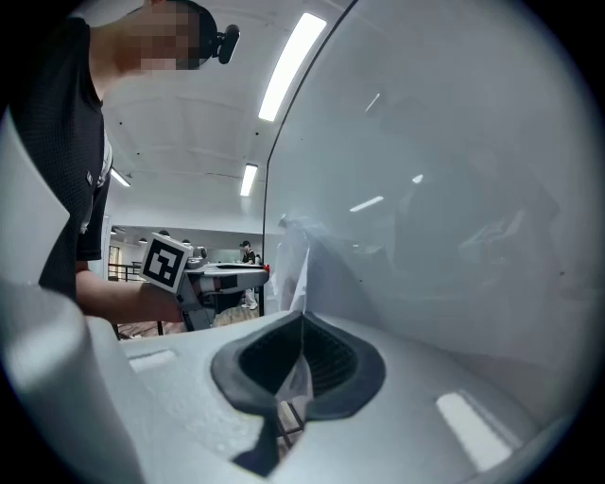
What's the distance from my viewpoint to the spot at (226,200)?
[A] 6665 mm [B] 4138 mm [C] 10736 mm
B

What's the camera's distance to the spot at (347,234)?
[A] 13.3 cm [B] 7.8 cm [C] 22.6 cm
A

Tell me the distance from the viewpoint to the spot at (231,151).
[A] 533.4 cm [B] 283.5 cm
B

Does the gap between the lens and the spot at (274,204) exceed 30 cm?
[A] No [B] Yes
B

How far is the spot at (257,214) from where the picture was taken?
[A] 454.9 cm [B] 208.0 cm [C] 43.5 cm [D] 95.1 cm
A

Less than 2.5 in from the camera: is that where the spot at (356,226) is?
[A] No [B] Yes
A

